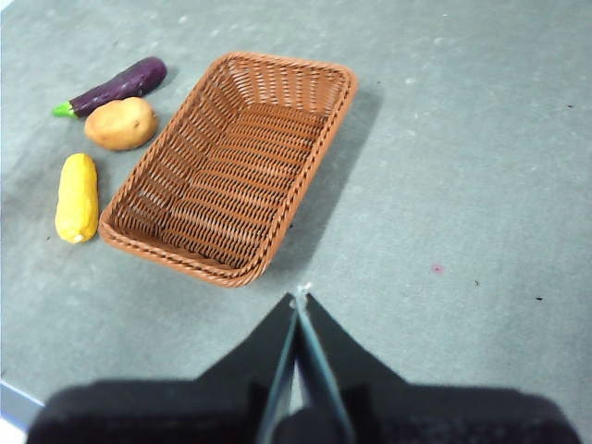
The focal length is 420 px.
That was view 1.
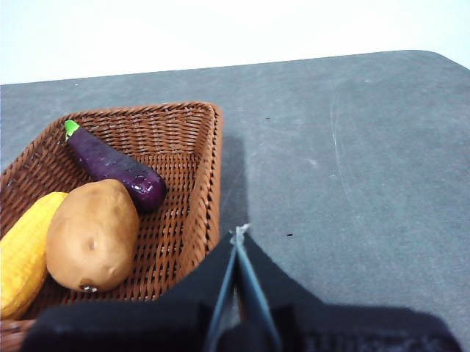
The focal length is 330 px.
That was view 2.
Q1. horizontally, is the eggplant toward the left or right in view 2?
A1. left

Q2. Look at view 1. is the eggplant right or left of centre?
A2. left

